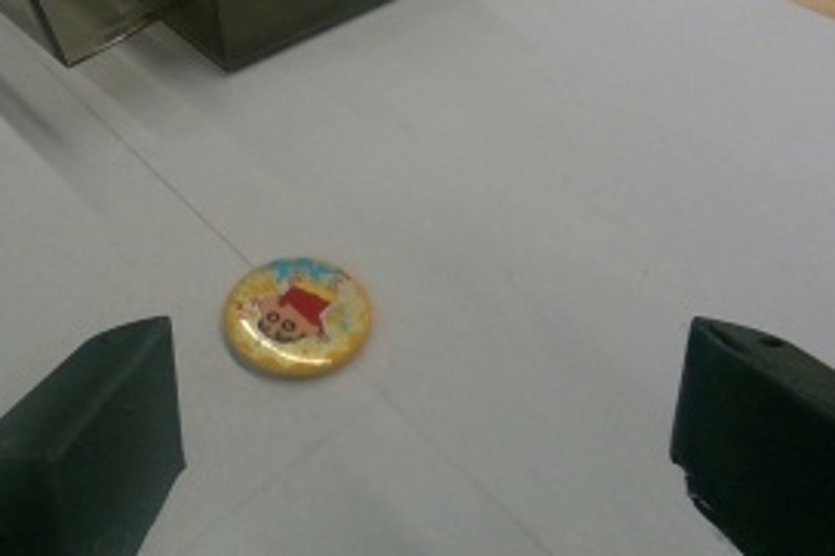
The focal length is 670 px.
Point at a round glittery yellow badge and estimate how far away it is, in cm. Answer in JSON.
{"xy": [299, 311], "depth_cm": 19.9}
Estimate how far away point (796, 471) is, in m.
0.075
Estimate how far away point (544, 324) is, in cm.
20.7
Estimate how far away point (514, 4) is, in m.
0.313
